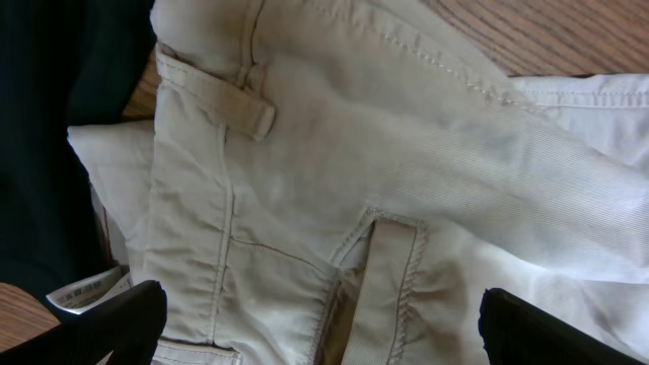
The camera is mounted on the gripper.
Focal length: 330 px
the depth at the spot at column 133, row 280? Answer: 169mm
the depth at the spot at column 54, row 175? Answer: 143mm
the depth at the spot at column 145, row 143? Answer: 157mm
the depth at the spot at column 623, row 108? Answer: 165mm
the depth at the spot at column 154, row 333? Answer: 90mm
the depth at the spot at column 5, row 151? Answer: 136mm
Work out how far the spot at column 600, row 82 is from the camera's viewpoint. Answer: 162mm
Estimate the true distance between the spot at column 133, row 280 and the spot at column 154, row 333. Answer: 95mm
